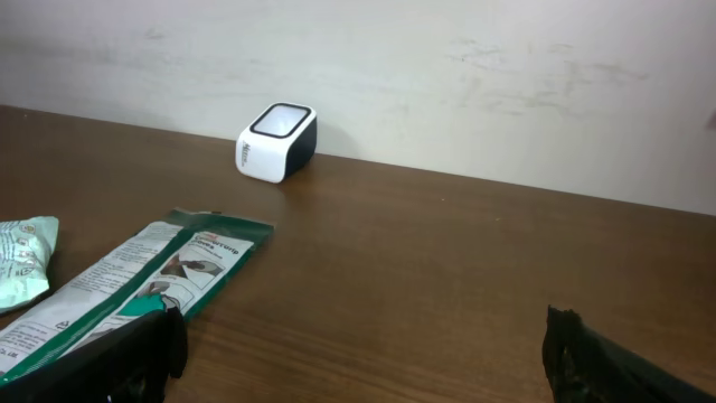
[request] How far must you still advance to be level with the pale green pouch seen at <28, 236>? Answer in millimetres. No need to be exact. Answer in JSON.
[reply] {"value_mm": 200}
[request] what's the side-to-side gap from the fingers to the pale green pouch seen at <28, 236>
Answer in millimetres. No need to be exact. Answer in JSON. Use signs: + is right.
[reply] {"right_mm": -288}
